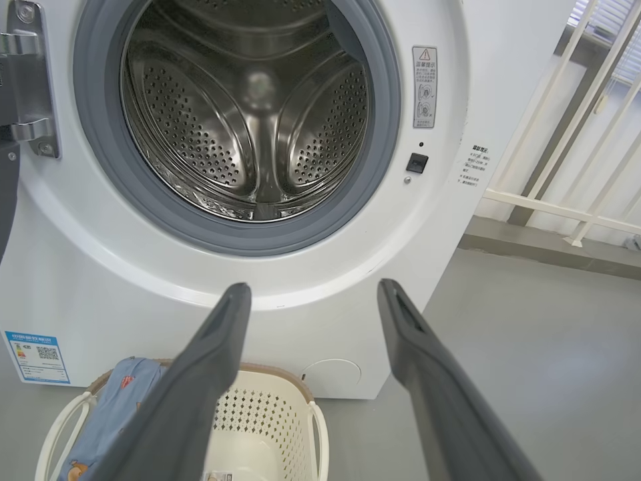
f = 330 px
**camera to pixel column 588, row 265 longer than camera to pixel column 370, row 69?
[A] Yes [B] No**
A

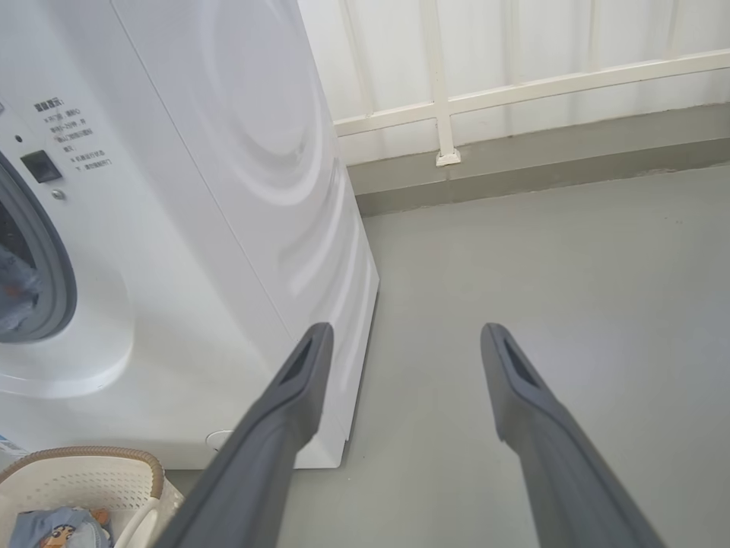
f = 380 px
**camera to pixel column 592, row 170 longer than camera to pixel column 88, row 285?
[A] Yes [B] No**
A

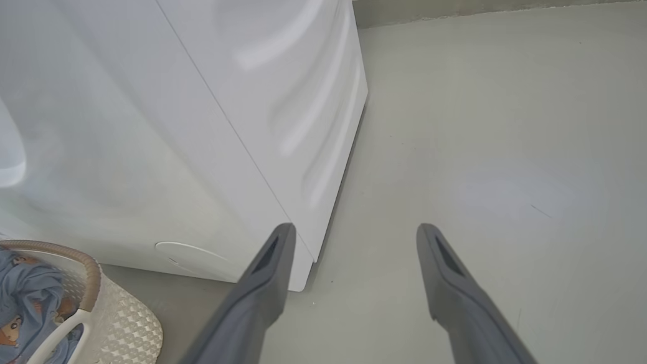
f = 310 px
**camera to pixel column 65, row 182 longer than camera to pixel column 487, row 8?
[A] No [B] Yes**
A

